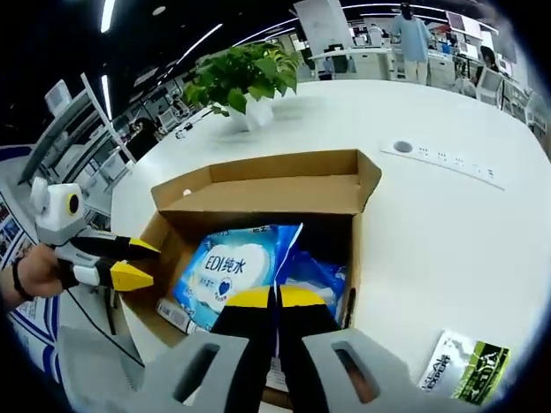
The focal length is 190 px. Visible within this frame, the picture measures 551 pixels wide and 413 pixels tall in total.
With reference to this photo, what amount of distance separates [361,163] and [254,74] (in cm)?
39.0

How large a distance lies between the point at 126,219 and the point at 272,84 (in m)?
0.677

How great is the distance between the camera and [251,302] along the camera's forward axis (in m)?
0.087

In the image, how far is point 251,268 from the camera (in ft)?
0.502

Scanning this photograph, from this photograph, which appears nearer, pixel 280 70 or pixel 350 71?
pixel 280 70

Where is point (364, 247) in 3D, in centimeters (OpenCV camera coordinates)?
(10.9, 5.0, 20.6)

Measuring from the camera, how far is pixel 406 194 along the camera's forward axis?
0.748ft

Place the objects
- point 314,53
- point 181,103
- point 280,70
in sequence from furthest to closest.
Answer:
point 181,103, point 314,53, point 280,70

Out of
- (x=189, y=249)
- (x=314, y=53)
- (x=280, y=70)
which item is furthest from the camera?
(x=314, y=53)

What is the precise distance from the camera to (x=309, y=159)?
0.288 metres

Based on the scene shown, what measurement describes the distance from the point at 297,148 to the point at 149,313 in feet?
1.372

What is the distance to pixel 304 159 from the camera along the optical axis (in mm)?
291

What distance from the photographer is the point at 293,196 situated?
0.674 ft

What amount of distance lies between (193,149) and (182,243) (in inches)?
20.29

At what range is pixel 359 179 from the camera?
0.224 metres

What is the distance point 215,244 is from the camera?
213 millimetres

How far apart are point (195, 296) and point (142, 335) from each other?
0.192m

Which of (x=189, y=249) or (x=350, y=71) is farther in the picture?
(x=350, y=71)

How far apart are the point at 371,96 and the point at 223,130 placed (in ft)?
1.896

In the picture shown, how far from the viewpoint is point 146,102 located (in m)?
4.035

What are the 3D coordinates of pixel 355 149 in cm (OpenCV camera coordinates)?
(12.0, -8.5, 25.2)

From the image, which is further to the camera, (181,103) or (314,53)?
(181,103)

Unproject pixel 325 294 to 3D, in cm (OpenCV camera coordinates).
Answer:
(4.0, 7.2, 13.6)
